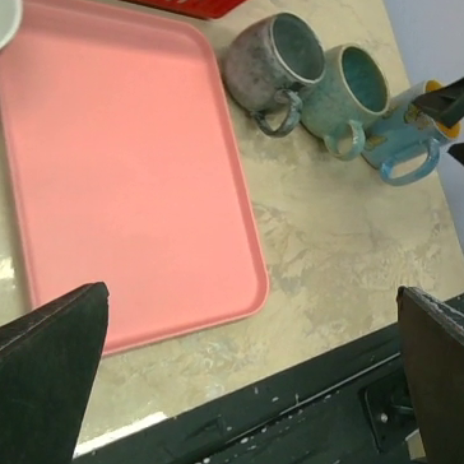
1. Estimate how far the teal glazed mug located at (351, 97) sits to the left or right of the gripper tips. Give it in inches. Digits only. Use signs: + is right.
3.6
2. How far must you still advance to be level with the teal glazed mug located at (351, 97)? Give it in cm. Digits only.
38.2
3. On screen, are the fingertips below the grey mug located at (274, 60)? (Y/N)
Y
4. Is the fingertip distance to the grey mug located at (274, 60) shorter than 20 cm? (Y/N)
N
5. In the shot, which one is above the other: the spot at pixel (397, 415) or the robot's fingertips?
the robot's fingertips
